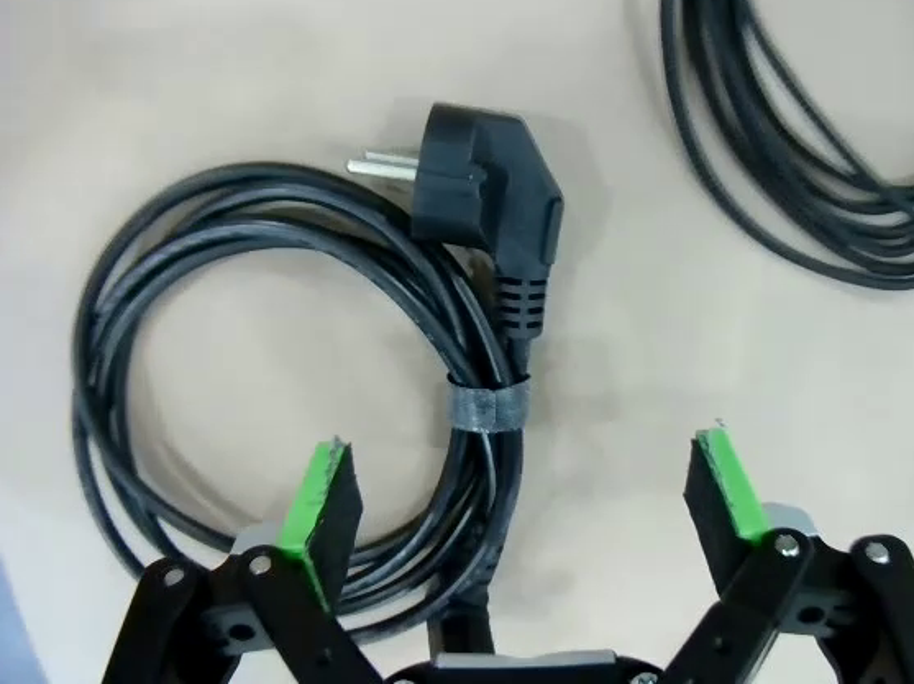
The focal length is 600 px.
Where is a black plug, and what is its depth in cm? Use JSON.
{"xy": [486, 196], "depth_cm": 14.2}
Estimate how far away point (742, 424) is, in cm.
18.6
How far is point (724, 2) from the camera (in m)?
0.156
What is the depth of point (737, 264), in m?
0.177
